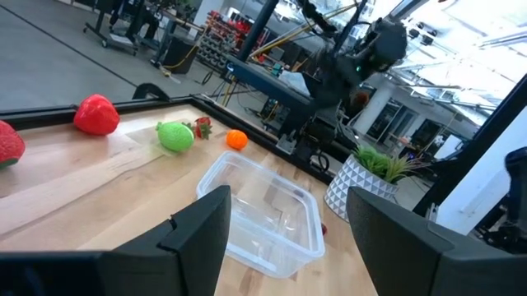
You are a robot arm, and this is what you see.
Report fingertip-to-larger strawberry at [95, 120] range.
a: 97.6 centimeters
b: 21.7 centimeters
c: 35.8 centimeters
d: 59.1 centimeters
c: 35.8 centimeters
